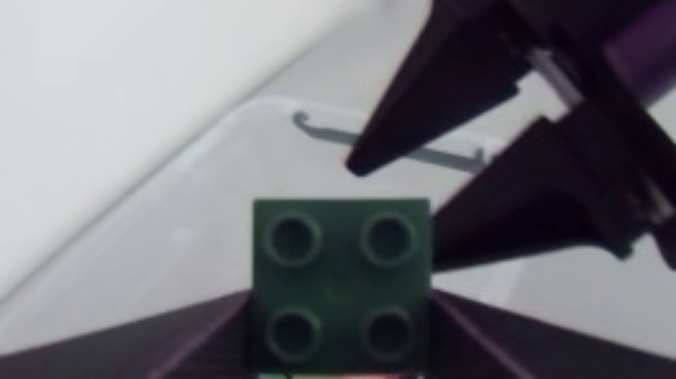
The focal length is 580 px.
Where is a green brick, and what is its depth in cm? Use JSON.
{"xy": [344, 247], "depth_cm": 9.8}
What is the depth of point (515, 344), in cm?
6.8
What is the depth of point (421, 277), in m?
0.098
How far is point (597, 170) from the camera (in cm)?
15.6
